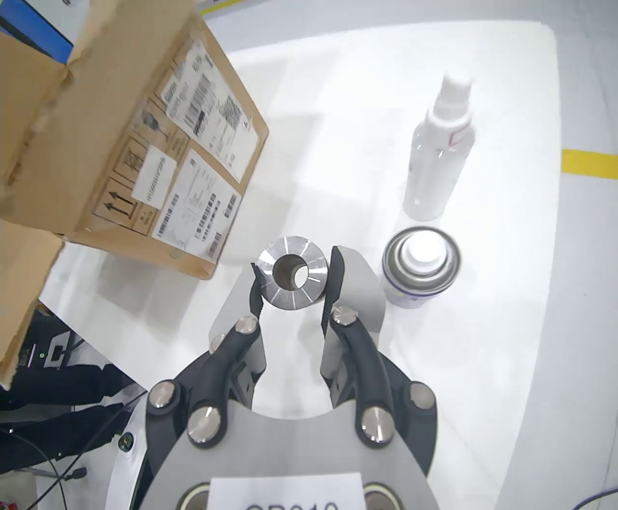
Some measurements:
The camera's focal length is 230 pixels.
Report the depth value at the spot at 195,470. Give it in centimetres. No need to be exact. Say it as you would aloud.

Six centimetres.

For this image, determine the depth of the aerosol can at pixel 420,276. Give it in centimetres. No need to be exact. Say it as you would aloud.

Thirteen centimetres.

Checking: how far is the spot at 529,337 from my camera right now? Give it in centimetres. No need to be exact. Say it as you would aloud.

Eighteen centimetres.

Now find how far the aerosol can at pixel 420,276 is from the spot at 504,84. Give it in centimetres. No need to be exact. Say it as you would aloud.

Twenty-nine centimetres.

